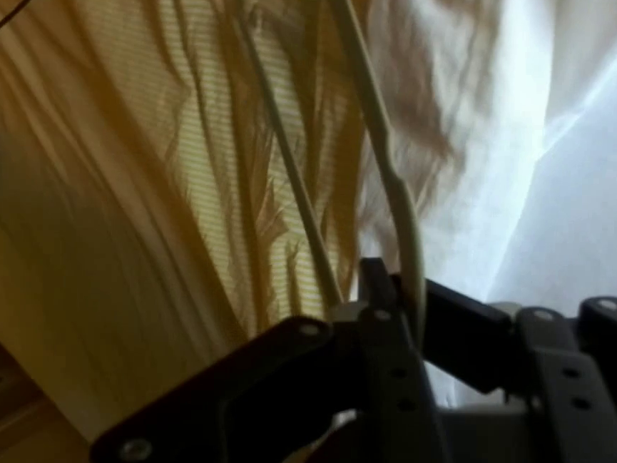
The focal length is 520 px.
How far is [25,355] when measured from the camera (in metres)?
1.55

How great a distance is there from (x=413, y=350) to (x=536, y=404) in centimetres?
2.5

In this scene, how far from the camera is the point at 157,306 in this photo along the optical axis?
891 millimetres

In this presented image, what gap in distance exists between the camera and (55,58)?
2.415 feet

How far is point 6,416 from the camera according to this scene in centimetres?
156.6

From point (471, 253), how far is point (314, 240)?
0.15m

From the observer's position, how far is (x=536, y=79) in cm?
30.8

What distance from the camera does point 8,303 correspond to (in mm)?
1468

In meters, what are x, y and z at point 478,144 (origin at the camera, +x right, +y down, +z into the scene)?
(0.105, -0.054, 0.327)

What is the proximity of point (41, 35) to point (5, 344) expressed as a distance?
1277 millimetres

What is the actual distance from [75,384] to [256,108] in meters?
1.17

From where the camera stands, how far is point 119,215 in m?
0.83

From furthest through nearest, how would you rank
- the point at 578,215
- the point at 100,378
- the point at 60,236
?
the point at 100,378, the point at 60,236, the point at 578,215

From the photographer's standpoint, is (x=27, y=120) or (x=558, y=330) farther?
(x=27, y=120)

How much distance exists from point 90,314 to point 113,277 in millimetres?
216

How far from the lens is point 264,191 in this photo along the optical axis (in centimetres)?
52.3

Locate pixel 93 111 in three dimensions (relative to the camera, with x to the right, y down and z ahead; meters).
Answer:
(-0.305, -0.170, 0.735)

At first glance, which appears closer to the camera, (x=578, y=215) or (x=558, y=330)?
(x=558, y=330)

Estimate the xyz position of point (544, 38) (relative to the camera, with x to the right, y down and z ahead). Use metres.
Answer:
(0.132, -0.108, 0.295)

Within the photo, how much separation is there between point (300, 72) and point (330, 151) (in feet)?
0.23

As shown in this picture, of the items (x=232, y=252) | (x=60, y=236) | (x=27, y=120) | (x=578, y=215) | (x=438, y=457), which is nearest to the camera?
(x=438, y=457)

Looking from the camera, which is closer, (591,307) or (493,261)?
(591,307)

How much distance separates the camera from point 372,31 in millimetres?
334
